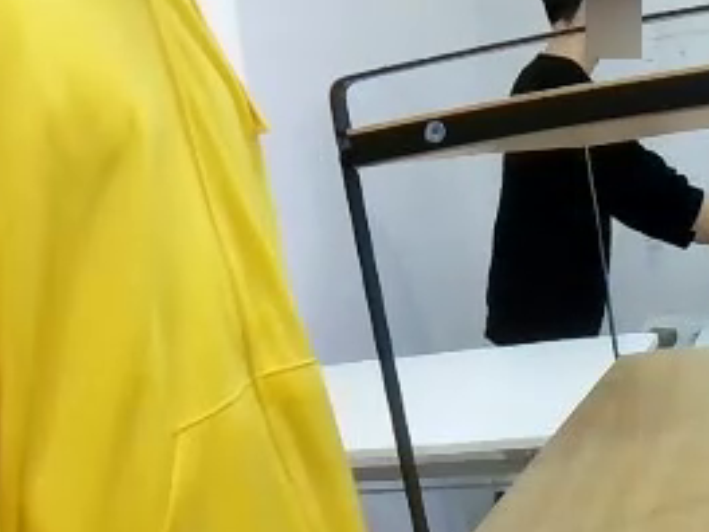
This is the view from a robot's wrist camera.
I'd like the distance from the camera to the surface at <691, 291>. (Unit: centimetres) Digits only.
342.0
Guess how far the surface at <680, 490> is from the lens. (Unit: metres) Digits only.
0.406
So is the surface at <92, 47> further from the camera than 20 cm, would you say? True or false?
true
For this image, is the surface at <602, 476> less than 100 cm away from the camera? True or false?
true
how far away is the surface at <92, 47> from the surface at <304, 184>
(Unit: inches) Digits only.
68.0
